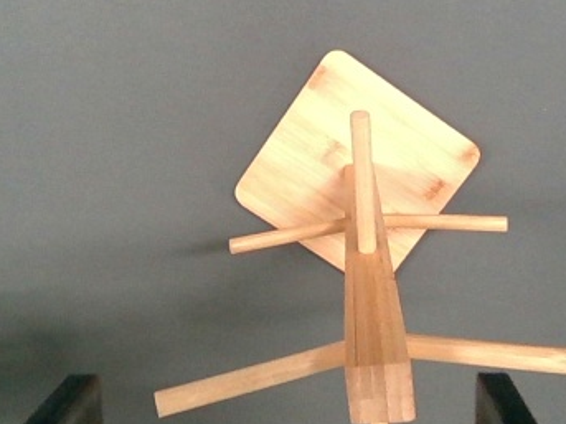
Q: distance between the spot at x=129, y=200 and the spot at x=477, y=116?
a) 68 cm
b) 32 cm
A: b
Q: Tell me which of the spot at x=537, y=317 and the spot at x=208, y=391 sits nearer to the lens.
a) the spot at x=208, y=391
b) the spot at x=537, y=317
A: a
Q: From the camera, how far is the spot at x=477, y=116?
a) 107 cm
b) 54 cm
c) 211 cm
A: b
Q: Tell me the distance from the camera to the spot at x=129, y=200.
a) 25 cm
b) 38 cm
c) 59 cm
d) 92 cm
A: c
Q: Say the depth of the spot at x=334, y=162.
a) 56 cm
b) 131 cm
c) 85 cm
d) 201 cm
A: a
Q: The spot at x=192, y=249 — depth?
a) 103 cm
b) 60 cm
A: b
